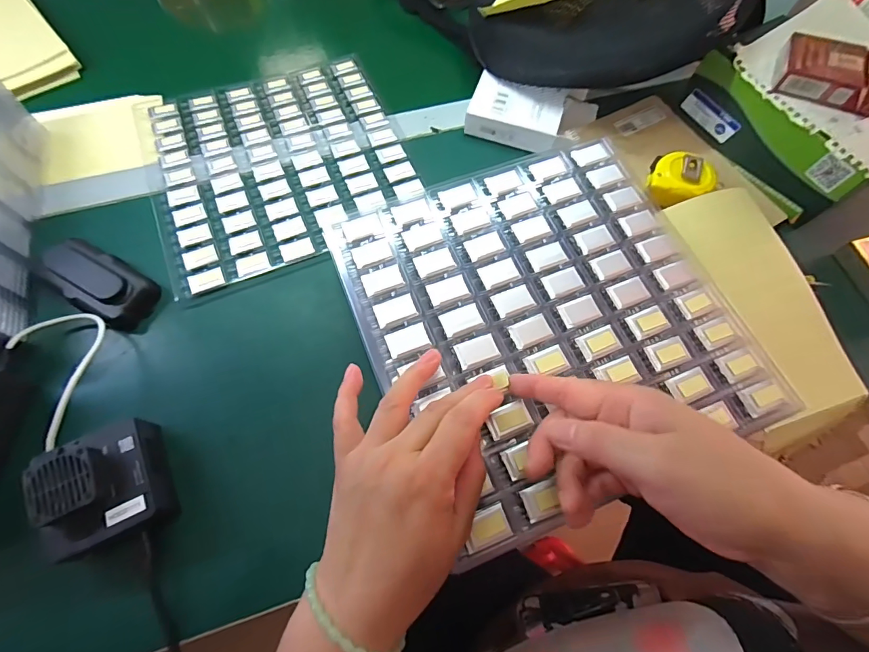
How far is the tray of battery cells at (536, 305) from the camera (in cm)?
31.4
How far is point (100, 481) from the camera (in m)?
0.276
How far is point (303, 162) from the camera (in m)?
0.446
